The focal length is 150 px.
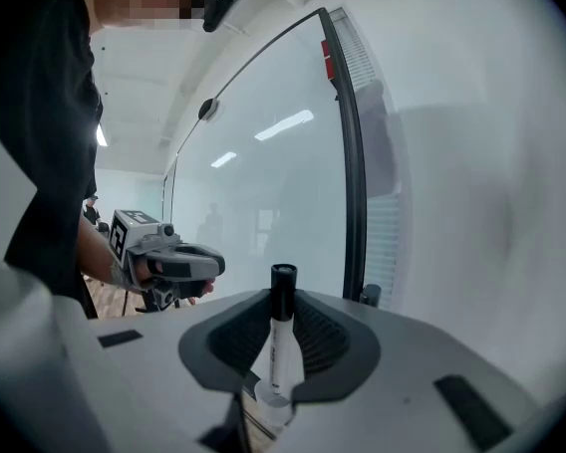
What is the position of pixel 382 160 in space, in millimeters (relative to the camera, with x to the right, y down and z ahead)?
(111, -72, 142)

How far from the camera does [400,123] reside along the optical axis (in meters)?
0.121

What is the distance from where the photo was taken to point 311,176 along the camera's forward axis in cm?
19.6

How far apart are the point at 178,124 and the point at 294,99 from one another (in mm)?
4309

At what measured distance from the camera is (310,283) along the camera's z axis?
0.199 metres

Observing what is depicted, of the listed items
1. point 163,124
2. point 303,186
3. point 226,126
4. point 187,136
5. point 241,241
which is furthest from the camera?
point 163,124

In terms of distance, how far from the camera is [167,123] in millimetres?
2694

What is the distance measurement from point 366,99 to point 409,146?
0.086 metres

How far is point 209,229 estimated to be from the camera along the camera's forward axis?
17.31 inches

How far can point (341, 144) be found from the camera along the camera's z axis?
0.538ft

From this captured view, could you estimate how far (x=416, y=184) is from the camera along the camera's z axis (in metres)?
0.120

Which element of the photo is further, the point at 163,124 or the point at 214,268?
the point at 163,124

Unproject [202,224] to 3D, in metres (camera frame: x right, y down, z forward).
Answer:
(-0.279, -0.005, 0.487)

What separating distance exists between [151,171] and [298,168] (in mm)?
5689

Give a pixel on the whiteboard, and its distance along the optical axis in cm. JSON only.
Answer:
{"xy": [260, 151], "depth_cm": 27.0}

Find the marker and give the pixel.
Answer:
(278, 355)

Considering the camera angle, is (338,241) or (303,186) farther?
(303,186)

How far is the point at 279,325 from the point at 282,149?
0.239 m

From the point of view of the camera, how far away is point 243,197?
1.009ft
